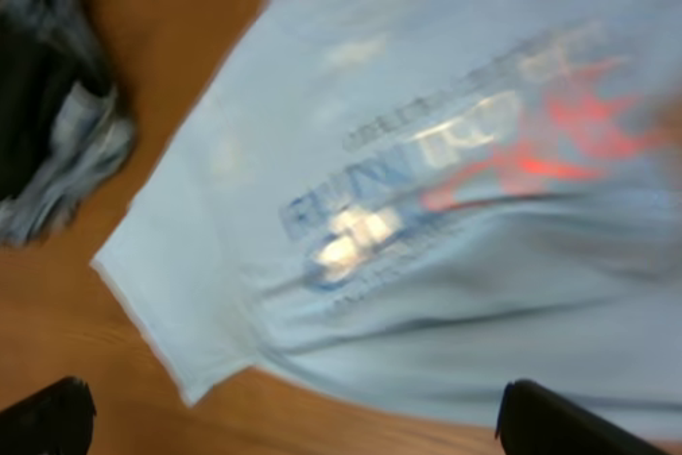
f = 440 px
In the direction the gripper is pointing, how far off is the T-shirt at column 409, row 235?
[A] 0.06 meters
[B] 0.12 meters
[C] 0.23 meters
C
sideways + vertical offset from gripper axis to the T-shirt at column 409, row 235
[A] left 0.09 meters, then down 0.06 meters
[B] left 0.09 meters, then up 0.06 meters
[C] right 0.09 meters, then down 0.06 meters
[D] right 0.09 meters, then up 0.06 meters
C
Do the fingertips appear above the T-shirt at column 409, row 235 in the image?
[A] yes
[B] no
B
